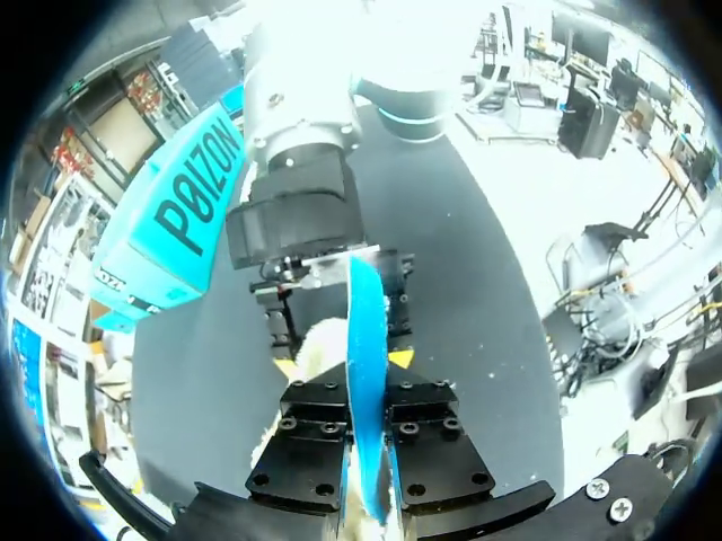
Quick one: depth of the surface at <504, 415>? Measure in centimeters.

16.3 centimeters, roughly.

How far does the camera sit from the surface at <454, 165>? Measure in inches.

11.9 inches, roughly.

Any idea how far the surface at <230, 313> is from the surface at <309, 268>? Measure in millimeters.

That's roughly 163 millimeters.

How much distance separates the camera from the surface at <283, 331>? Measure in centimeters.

Depth: 18.5 centimeters.

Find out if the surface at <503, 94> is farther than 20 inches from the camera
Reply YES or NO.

YES.

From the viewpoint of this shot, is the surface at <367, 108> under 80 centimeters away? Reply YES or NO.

YES.

